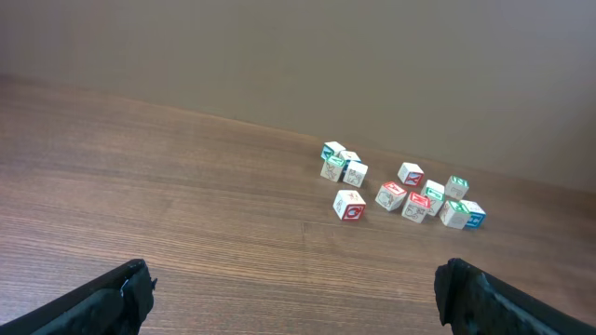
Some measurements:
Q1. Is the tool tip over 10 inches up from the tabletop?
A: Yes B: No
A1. B

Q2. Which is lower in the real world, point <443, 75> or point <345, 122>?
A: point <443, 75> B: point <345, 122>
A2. B

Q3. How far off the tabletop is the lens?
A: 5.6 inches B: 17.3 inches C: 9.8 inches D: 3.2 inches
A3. C

